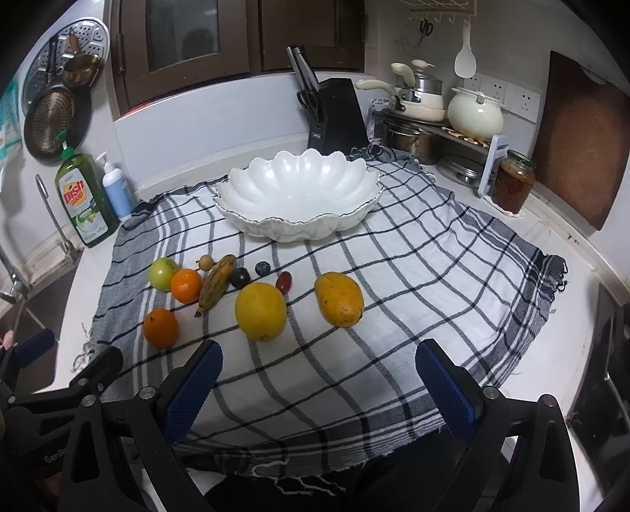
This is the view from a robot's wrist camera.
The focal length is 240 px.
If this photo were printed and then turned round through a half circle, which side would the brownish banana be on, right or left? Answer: right
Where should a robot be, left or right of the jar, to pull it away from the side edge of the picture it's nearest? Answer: left
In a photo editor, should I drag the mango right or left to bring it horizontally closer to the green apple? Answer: left
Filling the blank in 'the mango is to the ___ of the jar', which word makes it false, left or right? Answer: right
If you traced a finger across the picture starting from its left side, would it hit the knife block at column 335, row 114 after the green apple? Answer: yes
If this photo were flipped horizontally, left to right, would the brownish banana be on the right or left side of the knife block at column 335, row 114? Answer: right
